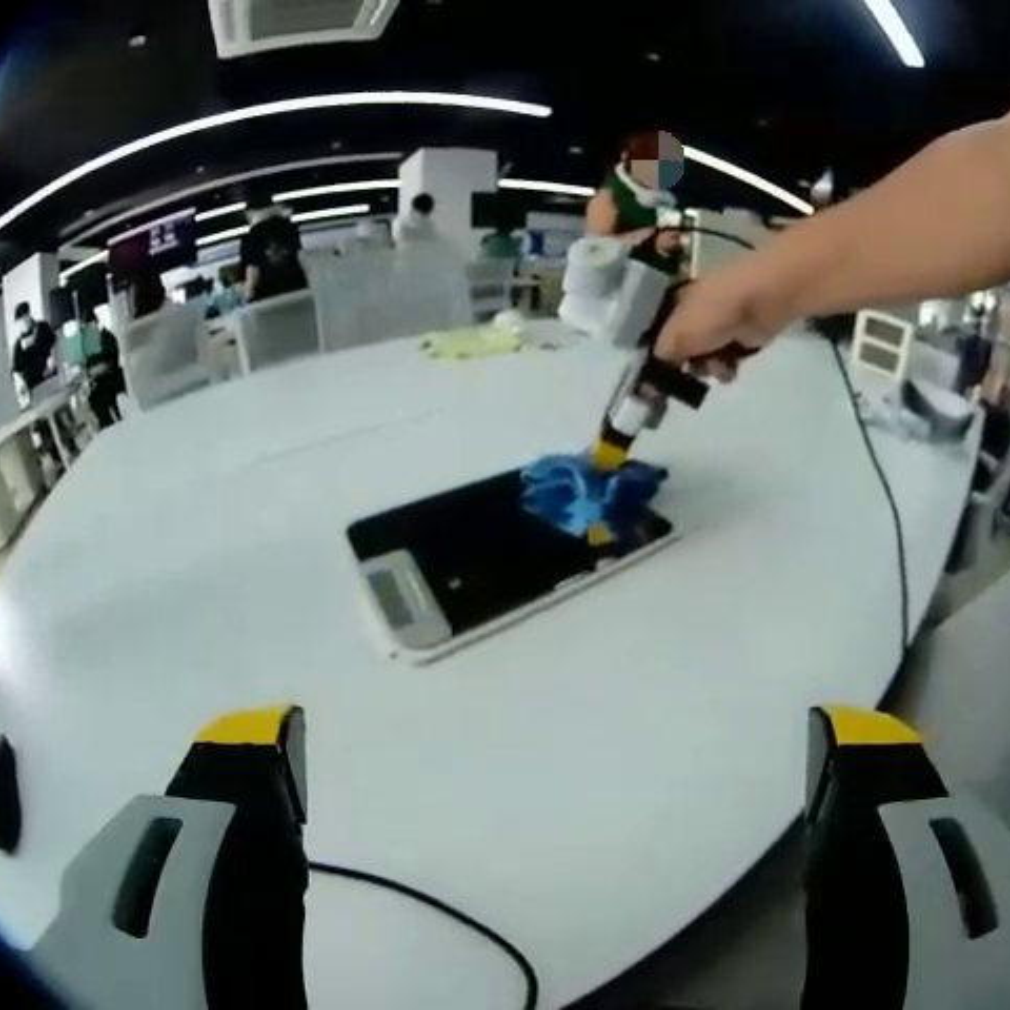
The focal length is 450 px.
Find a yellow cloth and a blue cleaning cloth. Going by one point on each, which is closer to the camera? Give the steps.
Yellow cloth: pixel (474, 341), depth ≈ 94.4 cm
Blue cleaning cloth: pixel (577, 495), depth ≈ 37.5 cm
Compare the depths: 37.5 < 94.4
Answer: blue cleaning cloth
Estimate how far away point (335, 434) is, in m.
0.54
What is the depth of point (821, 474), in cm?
45.0
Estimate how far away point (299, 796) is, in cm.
7.4
